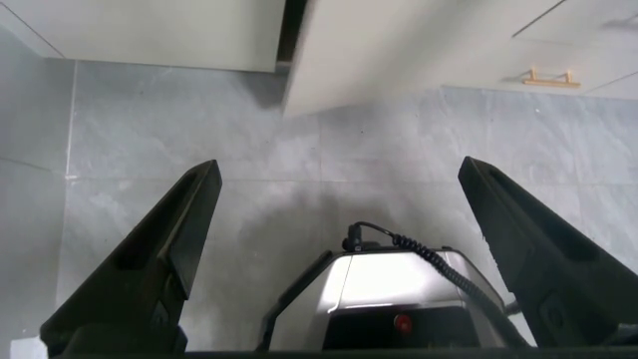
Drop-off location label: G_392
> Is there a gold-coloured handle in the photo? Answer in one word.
Yes
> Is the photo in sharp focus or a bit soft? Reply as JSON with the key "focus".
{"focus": "a bit soft"}
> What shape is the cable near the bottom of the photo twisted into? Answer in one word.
Coiled
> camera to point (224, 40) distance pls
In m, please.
Around 0.576m
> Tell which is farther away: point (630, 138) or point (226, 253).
Point (630, 138)
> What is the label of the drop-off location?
The drop-off location is labelled G_392.
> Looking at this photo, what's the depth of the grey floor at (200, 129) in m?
Around 0.778m
